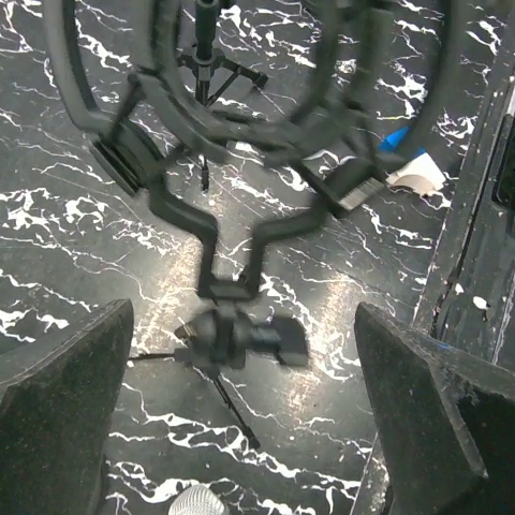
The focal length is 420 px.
Am I, at my fingertips, closer than 0.1 m to the tripod stand at (203, 58)? True or false?
False.
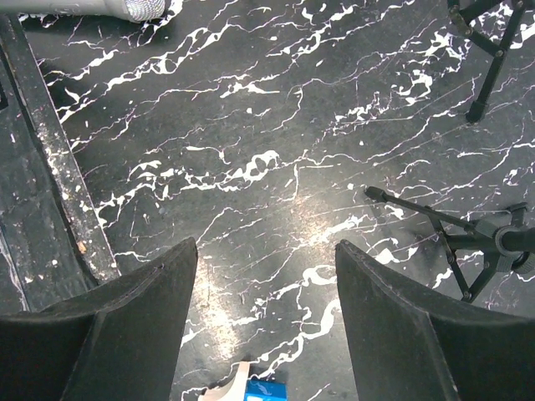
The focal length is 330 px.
Am I, at my fingertips, closer than 0.3 m to the tripod stand at (507, 246)? True or false?
True.
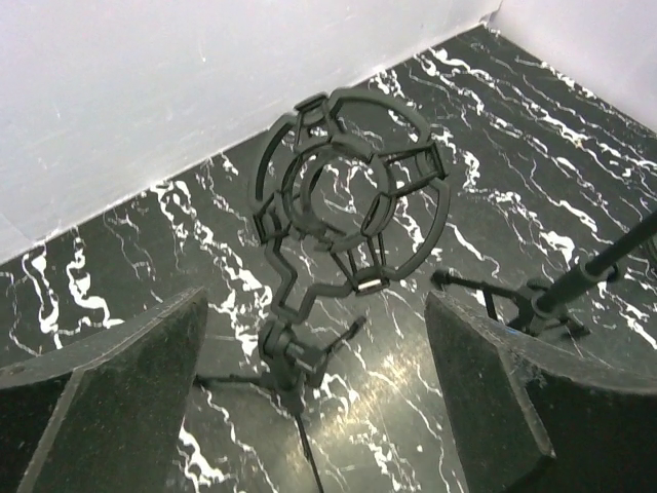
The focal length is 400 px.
Am I, at my fingertips, closer than 0.2 m to the tripod stand at (541, 300)? True or false?
False.
